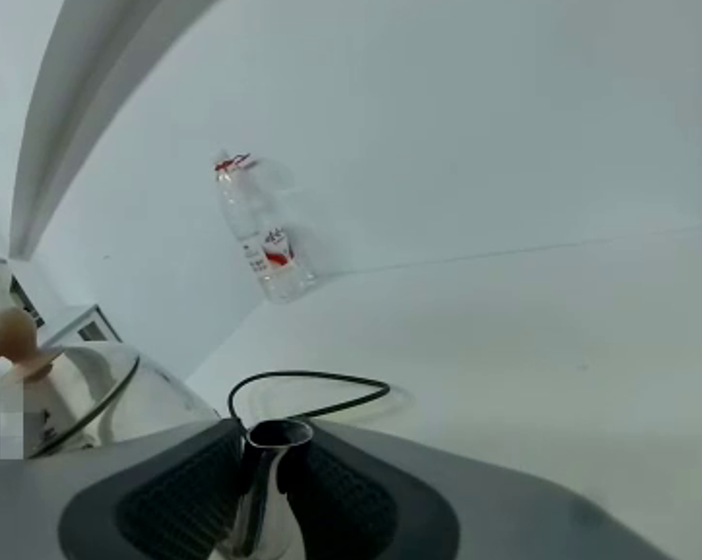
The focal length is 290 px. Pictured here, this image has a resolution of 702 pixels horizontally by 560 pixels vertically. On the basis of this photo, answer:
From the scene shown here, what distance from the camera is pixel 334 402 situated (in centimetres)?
30.8

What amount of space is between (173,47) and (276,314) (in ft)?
1.84

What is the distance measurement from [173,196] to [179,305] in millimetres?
421

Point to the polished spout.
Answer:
(256, 500)

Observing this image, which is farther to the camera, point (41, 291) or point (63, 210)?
point (41, 291)

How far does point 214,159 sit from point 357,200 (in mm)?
304

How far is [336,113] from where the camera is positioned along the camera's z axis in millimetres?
409

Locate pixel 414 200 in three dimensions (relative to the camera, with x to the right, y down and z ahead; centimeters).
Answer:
(9.8, -12.0, 44.8)

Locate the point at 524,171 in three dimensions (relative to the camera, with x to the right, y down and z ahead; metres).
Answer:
(0.237, -0.141, 0.373)

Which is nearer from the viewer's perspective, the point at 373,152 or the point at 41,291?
the point at 373,152

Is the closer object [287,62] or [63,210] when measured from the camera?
[287,62]

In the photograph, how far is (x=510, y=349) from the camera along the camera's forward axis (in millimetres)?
298

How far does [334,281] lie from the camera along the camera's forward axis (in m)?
0.56

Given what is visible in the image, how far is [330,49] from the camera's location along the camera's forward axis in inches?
14.01

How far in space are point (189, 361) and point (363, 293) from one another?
3.185 ft

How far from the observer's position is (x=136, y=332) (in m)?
1.19

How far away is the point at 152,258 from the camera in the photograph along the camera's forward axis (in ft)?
2.57

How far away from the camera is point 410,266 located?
513mm
